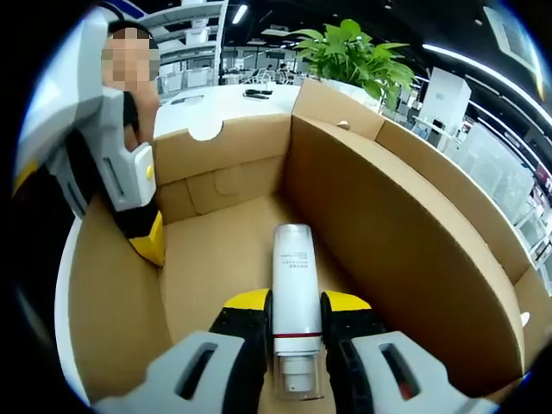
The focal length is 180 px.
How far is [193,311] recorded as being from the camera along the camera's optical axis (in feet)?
0.333

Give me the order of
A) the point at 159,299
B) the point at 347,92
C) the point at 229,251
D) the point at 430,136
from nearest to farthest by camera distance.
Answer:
the point at 159,299
the point at 229,251
the point at 347,92
the point at 430,136

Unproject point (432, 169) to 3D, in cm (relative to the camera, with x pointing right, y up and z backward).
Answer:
(17.4, 5.0, -16.5)

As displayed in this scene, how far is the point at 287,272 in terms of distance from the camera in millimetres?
106

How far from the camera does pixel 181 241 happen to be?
0.463ft

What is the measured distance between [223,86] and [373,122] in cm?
127.2

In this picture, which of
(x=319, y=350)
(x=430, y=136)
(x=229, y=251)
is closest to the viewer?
(x=319, y=350)

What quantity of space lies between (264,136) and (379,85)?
44.3cm

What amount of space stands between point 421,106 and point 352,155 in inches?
215.83

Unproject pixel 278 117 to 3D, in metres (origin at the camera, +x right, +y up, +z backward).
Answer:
(-0.009, 0.079, -0.140)

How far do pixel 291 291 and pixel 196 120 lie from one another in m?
0.486

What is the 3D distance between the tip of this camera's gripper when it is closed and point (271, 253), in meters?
0.039

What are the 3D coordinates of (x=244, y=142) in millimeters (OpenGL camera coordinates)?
(-36, 56, -139)

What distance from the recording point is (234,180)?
15.9 centimetres

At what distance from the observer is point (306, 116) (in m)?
0.156

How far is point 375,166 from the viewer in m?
0.092

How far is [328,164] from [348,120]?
10.1 cm

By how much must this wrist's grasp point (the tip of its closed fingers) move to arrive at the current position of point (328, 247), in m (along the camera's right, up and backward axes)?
(0.023, 0.024, -0.025)

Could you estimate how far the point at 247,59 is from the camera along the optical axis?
386.4 centimetres

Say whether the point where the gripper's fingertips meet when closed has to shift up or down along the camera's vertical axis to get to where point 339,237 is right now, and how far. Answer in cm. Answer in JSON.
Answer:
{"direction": "up", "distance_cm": 3.5}

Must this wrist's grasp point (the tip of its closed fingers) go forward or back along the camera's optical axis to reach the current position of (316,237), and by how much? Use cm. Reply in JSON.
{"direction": "forward", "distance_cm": 3.5}

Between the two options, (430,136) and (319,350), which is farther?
(430,136)

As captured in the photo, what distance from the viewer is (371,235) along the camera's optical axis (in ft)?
0.349

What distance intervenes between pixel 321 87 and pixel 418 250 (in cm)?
15.9

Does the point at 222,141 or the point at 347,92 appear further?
the point at 347,92

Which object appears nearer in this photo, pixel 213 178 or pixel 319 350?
pixel 319 350

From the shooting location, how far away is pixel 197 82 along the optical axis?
155.4cm
